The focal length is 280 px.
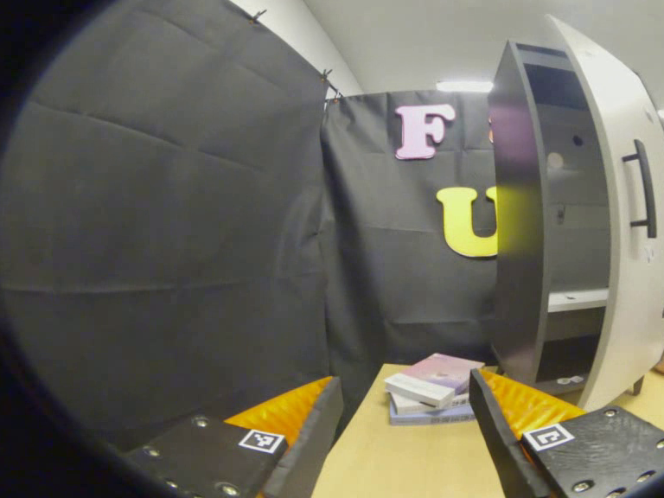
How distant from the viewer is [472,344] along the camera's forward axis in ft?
2.894

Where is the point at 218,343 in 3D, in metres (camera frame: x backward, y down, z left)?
(-0.688, 0.296, 0.331)

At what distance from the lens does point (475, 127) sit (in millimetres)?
1012

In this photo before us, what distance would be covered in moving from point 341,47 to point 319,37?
0.452 metres

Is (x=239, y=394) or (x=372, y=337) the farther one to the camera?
(x=372, y=337)

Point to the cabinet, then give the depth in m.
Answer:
(520, 211), 0.476 m

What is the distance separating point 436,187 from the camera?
1047 mm

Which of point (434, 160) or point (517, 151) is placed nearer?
point (517, 151)

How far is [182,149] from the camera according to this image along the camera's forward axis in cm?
60.0

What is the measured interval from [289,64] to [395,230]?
0.952 meters

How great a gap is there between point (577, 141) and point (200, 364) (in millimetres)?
1300

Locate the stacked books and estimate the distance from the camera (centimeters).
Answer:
[431,384], 54.9 centimeters

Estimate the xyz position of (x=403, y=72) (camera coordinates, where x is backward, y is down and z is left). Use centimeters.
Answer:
(-237.4, -220.4, -65.9)

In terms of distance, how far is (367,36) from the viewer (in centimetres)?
186.8

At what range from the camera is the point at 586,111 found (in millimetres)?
479

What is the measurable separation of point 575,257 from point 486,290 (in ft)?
1.320

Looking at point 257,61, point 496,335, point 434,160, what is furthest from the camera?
point 434,160

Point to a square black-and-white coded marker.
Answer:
(548,437)

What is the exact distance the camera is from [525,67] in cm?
37.8

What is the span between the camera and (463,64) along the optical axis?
1.983 m
